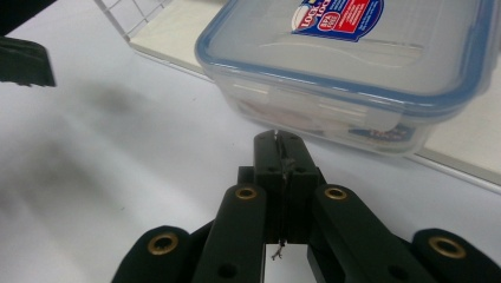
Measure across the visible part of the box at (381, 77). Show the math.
Real size ≈ 11.4 cm
Edges: (210, 77), (490, 77)
Size in pixels = 490 - 210 = 280 px
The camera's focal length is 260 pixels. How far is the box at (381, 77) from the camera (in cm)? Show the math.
Distance from the camera = focal length * real size / size in pixels = 260 * 11.4 / 280 = 10.6 cm
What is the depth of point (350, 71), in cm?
10.1
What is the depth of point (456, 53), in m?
0.093
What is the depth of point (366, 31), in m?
0.109
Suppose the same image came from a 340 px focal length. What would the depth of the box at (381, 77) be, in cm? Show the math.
Distance from the camera = focal length * real size / size in pixels = 340 * 11.4 / 280 = 13.8 cm
